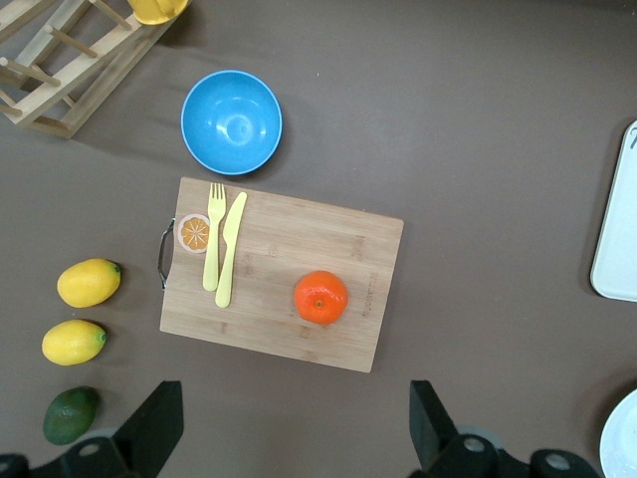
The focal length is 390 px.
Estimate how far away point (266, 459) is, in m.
0.625
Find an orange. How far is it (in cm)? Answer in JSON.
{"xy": [321, 298], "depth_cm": 52.0}
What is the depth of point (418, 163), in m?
0.565
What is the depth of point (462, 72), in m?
0.549
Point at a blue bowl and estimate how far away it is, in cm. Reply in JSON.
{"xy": [231, 112], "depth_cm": 54.9}
